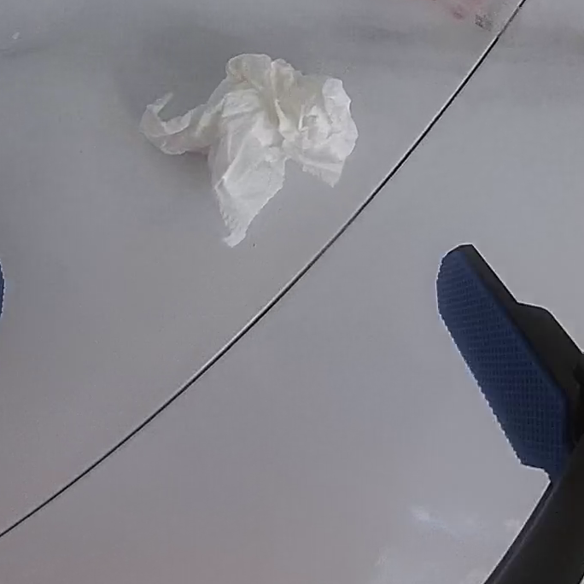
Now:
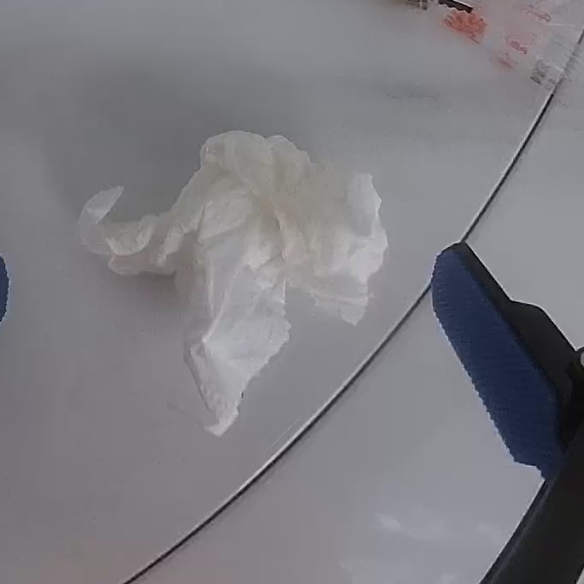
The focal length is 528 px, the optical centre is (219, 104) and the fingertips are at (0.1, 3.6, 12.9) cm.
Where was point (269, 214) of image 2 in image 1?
[271, 107]
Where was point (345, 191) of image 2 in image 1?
[321, 88]
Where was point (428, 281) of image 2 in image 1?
[391, 166]
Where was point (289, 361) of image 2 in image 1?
[286, 207]
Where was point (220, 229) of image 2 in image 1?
[236, 110]
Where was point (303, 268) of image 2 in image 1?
[295, 144]
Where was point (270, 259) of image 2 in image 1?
[274, 143]
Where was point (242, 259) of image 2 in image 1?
[251, 131]
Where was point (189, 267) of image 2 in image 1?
[216, 139]
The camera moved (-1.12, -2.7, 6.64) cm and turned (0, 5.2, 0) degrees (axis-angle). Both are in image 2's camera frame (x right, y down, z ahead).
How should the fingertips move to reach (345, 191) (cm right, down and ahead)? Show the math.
In image 1: (321, 88)
Lens distortion: small
Corrected for the turn = (321, 88) rotated by (0, -5.2, 0) degrees = (272, 88)
Parallax in y = 88 − 191 = -103 px
Pixels from centre = 88 − 104 = -16 px
Depth = (focal length × move down − pixels from centre × move ahead) ÷ parallax = (528 × (-2.7) − (-16) × 6.64) ÷ (-103) = (-1425.6 − (-106.24)) ÷ (-103) = -1319.36 ÷ (-103) = 12.8 cm
Right of the camera = (x − centre x) × depth ÷ focal length = (345 − 219) × 12.8 ÷ 528 = 3.1 cm
Down from the camera = (y − centre y) × depth ÷ focal length = (191 − 104) × 12.8 ÷ 528 = 2.1 cm
Offset = (right, down, depth) − fingertips = (3.1, 2.1, 12.8) − (0.1, 3.6, 12.9) = (3.0, -1.5, -0.1) cm
Between the fingers? maybe
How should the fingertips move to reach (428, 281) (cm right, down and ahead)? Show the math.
In image 1: (391, 166)
Lens distortion: too large to triangulate
Depth ≈ 13.9 cm
Right of the camera ≈ 6.1 cm
Down from the camera ≈ 5.2 cm
Offset = (right, down, depth) − fingertips = (6.1, 5.2, 13.9) − (0.1, 3.6, 12.9) = (6.0, 1.6, 1.0) cm
Between the fingers? no
